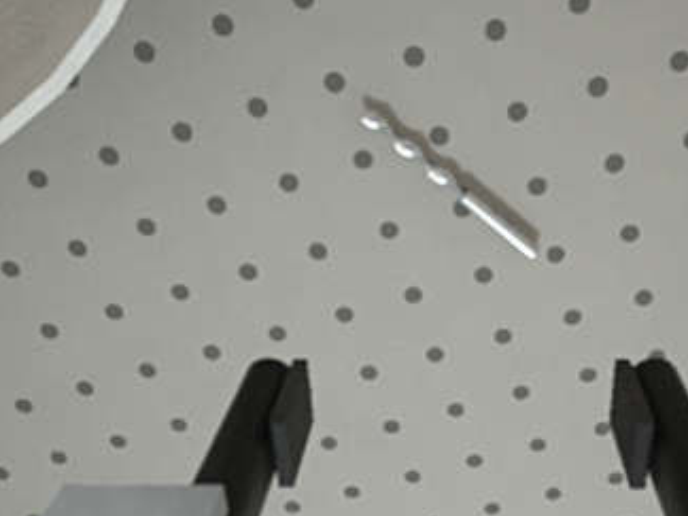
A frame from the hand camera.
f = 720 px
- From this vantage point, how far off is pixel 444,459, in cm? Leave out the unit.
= 23.0
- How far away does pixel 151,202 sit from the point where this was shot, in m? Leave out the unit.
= 0.204
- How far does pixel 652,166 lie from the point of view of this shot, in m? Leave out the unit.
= 0.183
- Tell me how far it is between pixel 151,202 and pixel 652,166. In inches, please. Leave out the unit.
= 5.3
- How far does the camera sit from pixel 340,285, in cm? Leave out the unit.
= 20.8
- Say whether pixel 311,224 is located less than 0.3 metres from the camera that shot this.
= yes
